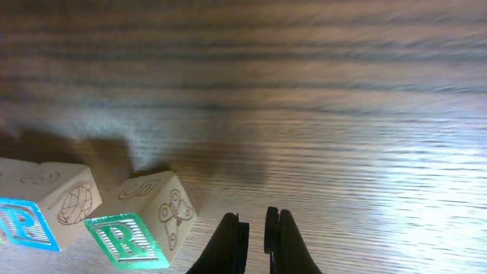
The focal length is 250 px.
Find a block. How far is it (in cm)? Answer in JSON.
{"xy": [139, 224], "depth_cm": 9.5}
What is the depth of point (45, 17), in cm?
9.9
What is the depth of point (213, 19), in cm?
8.6
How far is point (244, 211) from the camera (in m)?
0.118
